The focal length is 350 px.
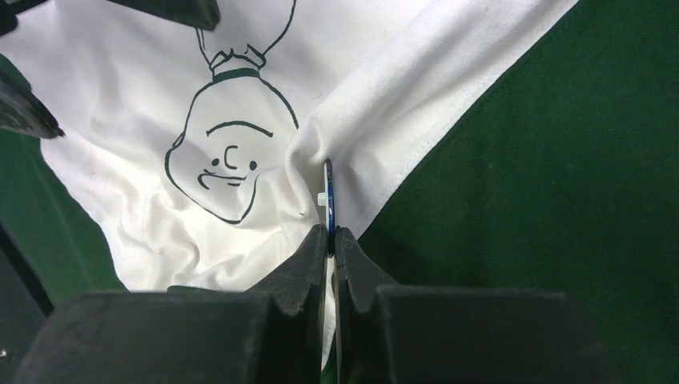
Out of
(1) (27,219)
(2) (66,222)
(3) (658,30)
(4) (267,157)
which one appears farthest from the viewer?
(1) (27,219)

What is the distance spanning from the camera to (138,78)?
0.753ft

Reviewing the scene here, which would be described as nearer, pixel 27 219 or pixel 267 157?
pixel 267 157

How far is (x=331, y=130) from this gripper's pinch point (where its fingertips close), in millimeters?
44

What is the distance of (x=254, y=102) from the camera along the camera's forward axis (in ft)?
0.63

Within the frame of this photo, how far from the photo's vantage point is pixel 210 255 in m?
0.21

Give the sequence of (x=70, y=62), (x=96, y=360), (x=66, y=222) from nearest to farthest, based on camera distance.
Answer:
(x=96, y=360), (x=70, y=62), (x=66, y=222)

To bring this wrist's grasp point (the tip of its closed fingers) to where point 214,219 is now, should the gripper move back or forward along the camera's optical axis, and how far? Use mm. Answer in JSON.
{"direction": "forward", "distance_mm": 56}

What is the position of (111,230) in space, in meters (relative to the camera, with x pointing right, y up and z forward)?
(-0.165, -0.028, 0.252)

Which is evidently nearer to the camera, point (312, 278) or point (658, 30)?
point (312, 278)

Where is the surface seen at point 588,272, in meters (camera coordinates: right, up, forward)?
(0.093, -0.030, 0.127)

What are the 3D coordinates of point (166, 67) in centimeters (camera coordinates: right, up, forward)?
(-10.9, 7.9, 21.9)

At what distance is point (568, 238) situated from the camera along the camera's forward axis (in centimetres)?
12.9

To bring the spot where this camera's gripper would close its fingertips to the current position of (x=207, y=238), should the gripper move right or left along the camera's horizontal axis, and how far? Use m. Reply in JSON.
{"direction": "left", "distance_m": 0.075}

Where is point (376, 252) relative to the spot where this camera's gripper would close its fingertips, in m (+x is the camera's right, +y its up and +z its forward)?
(0.022, -0.010, 0.013)

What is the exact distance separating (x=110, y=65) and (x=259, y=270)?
18.5 cm

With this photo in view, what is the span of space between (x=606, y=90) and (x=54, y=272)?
1.305 ft

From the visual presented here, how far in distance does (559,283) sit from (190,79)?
21.7 cm

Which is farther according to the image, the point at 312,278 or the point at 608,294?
the point at 608,294

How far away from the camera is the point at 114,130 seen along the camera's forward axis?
0.789 ft

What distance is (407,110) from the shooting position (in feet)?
0.49

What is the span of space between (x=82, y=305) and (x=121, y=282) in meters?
0.27

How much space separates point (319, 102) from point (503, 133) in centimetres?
8.6

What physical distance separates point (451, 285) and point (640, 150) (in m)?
0.08

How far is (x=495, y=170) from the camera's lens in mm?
139

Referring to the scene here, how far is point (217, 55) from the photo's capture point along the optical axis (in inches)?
7.90

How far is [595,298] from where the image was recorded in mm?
126
